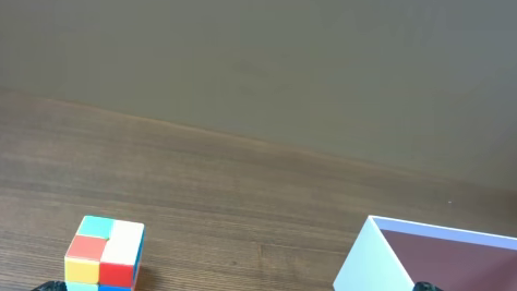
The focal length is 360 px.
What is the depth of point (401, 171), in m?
0.67
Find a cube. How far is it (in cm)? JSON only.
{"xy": [105, 250], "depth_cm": 26.2}
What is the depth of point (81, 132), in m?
0.51
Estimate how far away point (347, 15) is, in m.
0.53
